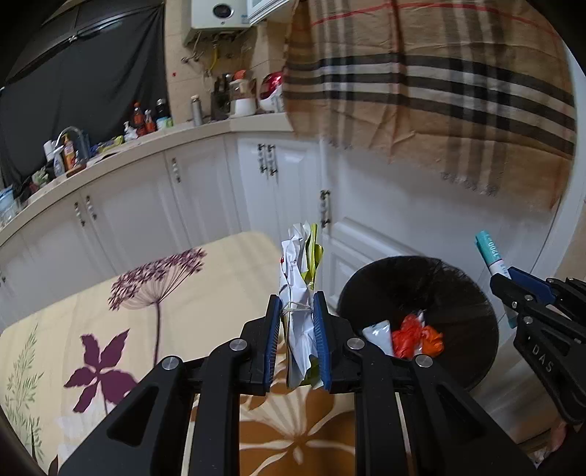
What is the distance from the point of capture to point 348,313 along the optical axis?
12.57 inches

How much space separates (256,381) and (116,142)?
1589mm

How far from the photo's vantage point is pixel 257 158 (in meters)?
0.808

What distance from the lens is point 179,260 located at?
303 mm

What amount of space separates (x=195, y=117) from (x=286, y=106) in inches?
42.03

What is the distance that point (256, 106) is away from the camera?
1083 mm

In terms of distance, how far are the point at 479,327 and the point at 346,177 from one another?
0.455 metres

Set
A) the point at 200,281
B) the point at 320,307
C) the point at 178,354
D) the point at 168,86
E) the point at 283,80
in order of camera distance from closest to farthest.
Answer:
1. the point at 320,307
2. the point at 178,354
3. the point at 200,281
4. the point at 283,80
5. the point at 168,86

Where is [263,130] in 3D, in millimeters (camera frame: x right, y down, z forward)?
(-117, -410, 717)

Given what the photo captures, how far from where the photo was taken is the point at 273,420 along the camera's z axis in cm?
13.0

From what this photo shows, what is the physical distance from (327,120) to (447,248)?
37.9cm

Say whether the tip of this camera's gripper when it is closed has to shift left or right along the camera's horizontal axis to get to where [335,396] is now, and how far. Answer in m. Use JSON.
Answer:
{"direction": "right", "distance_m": 0.030}

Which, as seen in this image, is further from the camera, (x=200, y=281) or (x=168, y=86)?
(x=168, y=86)

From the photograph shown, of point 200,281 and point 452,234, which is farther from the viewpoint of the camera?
point 452,234

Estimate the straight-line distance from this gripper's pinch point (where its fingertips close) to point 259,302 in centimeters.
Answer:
11.1

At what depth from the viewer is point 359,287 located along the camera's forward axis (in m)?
0.350

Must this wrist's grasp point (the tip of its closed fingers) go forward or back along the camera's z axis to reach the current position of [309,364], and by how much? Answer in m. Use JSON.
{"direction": "back", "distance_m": 0.041}

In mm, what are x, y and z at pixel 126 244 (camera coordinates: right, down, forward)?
(-793, -7, 835)

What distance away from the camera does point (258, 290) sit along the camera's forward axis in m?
0.245

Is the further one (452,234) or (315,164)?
(315,164)

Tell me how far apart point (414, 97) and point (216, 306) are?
419 mm

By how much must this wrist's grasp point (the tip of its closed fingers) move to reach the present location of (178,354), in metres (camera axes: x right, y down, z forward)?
(-0.115, 0.071, 0.048)

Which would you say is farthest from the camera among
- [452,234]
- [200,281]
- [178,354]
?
[452,234]

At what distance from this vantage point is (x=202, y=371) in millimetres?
67

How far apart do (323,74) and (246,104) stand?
819mm

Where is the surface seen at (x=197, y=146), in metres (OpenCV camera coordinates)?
(-0.442, -0.448, 0.872)

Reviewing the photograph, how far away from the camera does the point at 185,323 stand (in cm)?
20.9
